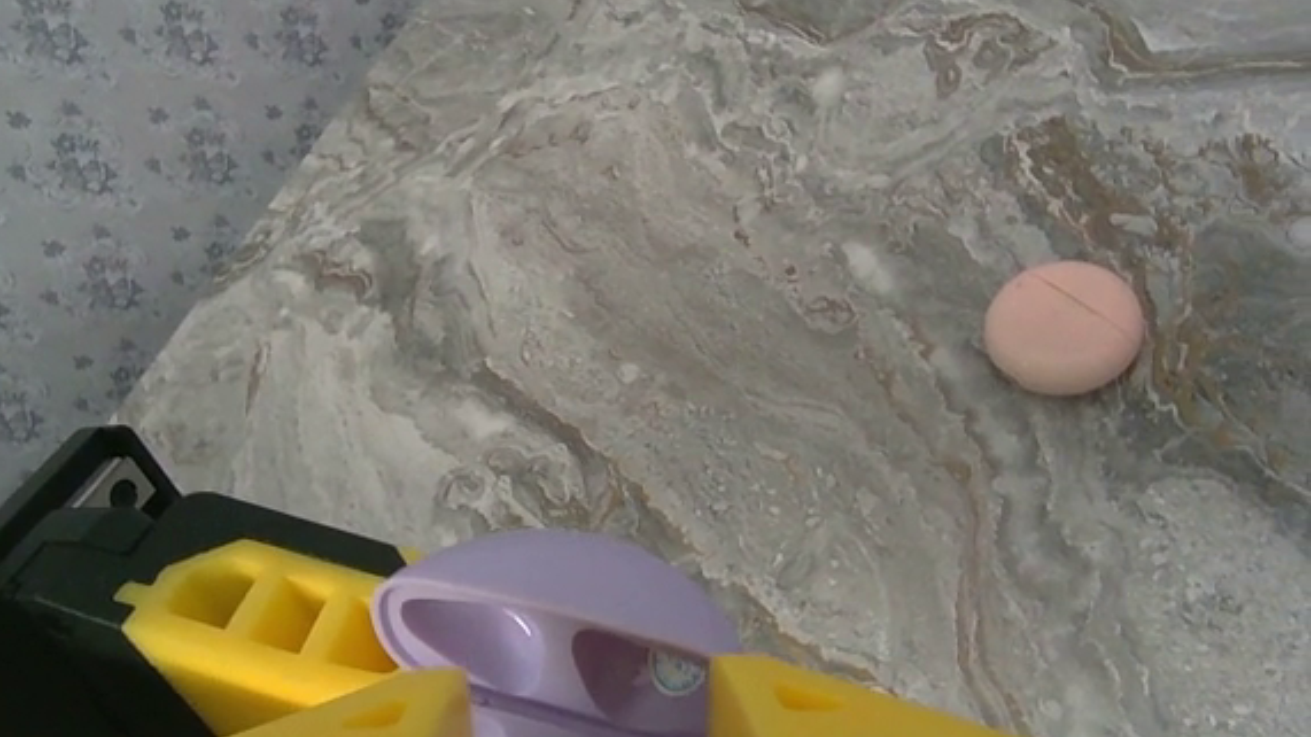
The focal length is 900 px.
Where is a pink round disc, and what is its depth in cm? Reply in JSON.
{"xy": [1064, 327], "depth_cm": 30.4}
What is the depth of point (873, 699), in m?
0.079
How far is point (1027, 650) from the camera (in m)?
0.283
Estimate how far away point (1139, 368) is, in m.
0.306
